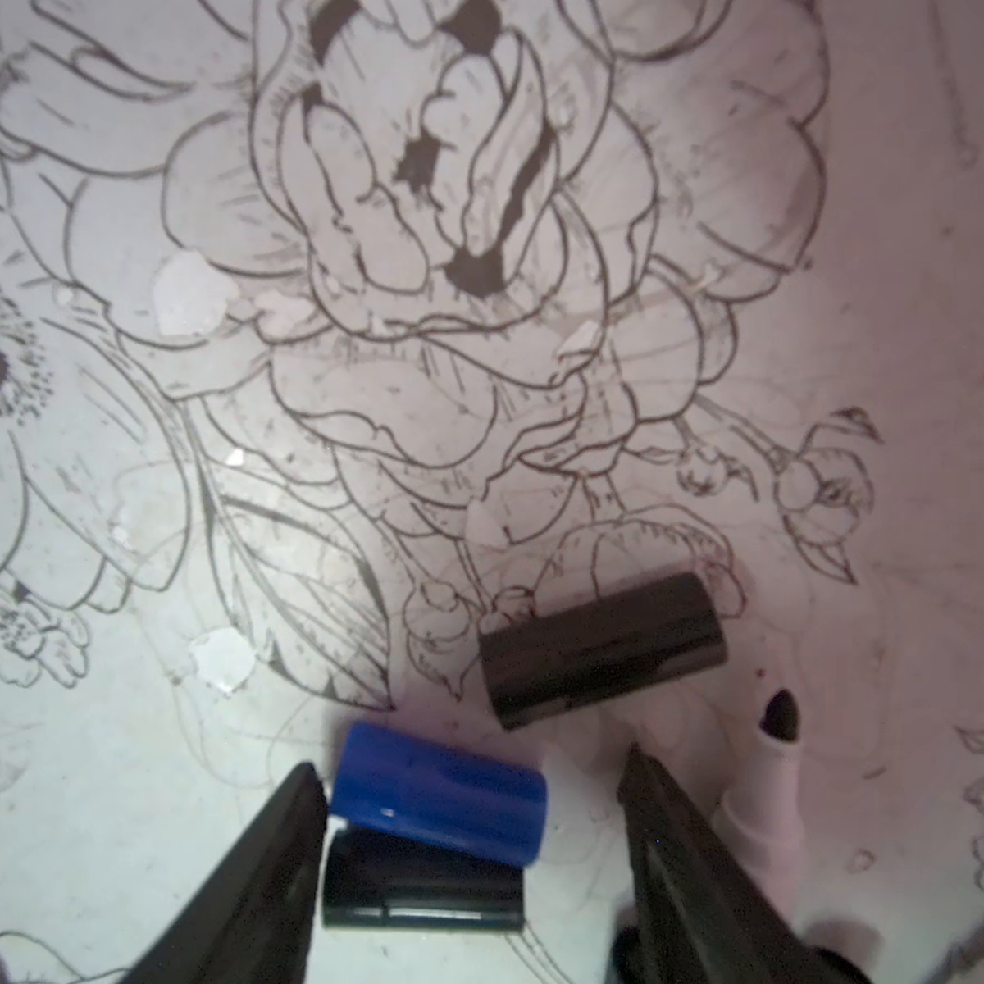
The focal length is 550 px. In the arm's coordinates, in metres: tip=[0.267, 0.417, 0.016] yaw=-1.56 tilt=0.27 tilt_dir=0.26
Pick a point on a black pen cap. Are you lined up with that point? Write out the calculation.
Black pen cap: pixel (399, 883)
Spot straight below the gripper: (474, 797)
Error right in the image ≈ -0.011 m
Error up in the image ≈ -0.011 m
Image right, in the arm's axes = (cos(yaw), sin(yaw)) = (cos(-1.56), sin(-1.56)) = (0.011, -1.000)
Image up, in the arm's axes = (-sin(yaw), cos(yaw)) = (1.000, 0.011)
Move = error right · image right + error up · image up = -0.011 · (0.011, -1.000) + (-0.011) · (1.000, 0.011) = (-0.011, 0.011) m
Target = tip + move = (0.267, 0.417) + (-0.011, 0.011) = (0.256, 0.428) m
Length of the move = √((-0.011)² + 0.011²) = 0.016 m
Lined up (within 0.02 m)? 0.016 < 0.02, so yes
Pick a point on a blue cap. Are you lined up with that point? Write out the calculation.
Blue cap: pixel (421, 790)
Spot straight below the gripper: (474, 797)
Error right in the image ≈ -0.008 m
Error up in the image ≈ 0.005 m
Image right, in the arm's axes = (cos(yaw), sin(yaw)) = (cos(-1.56), sin(-1.56)) = (0.011, -1.000)
Image up, in the arm's axes = (-sin(yaw), cos(yaw)) = (1.000, 0.011)
Move = error right · image right + error up · image up = -0.008 · (0.011, -1.000) + 0.005 · (1.000, 0.011) = (0.005, 0.008) m
Target = tip + move = (0.267, 0.417) + (0.005, 0.008) = (0.272, 0.425) m
Length of the move = √(0.005² + 0.008²) = 0.009 m
Lined up (within 0.02 m)? 0.009 < 0.02, so yes
